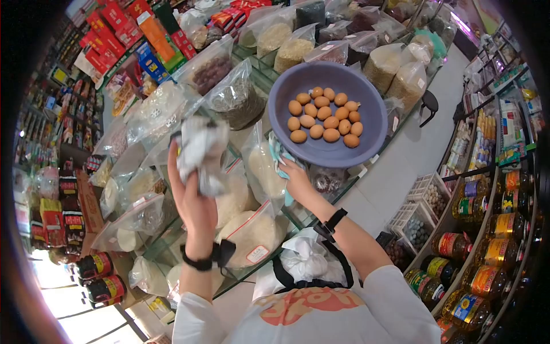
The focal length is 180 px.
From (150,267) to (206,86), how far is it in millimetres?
814

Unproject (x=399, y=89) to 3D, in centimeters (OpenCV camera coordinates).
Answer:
(51.2, -34.7, 57.1)

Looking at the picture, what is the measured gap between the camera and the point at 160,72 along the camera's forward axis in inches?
46.09

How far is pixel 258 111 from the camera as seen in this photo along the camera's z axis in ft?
2.38

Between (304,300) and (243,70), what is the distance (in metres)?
0.73

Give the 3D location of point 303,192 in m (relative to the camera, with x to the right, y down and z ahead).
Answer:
(0.054, 0.054, 0.423)

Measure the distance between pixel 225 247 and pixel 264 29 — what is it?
36.99 inches

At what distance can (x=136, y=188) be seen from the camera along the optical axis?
57.8cm

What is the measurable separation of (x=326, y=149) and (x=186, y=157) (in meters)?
0.43

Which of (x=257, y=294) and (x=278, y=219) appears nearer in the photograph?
(x=257, y=294)

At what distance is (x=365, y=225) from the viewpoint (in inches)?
52.87

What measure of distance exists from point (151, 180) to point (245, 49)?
0.80 meters

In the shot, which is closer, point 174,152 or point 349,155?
point 174,152

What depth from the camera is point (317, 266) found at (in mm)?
375

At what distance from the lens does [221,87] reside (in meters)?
0.61

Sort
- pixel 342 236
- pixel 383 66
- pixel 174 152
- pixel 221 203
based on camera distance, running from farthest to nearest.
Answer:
pixel 383 66
pixel 221 203
pixel 342 236
pixel 174 152

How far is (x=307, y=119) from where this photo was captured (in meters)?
0.57

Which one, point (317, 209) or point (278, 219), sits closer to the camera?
point (317, 209)

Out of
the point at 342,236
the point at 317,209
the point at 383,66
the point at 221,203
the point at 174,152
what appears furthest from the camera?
the point at 383,66

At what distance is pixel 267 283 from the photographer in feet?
1.38

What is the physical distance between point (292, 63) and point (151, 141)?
0.67 m

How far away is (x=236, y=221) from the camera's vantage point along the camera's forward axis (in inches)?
19.37

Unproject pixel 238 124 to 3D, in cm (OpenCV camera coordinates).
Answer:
(-17.4, -19.0, 70.3)
